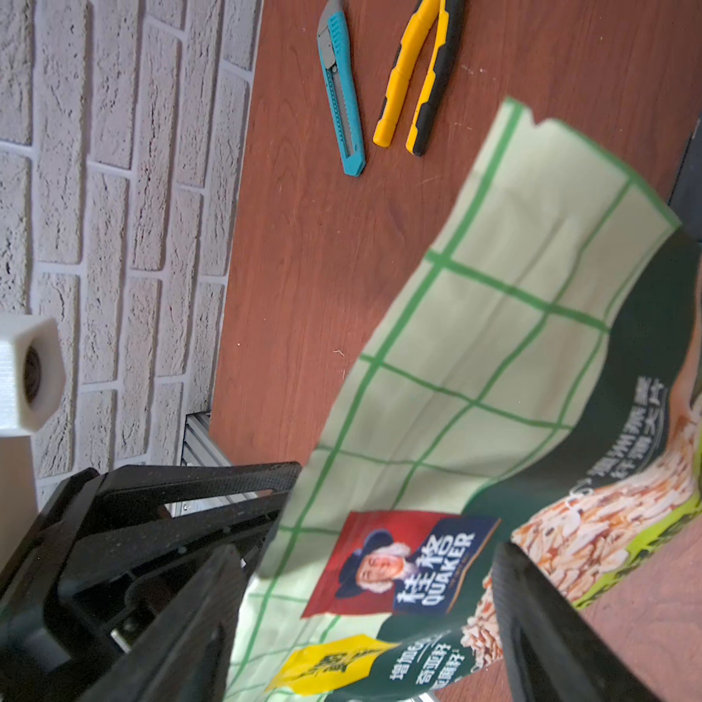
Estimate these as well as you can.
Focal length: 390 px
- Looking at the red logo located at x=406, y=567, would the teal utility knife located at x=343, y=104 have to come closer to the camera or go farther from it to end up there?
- Closer
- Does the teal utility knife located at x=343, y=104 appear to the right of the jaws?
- No
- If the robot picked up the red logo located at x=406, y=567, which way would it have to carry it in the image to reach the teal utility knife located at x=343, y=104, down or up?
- Up
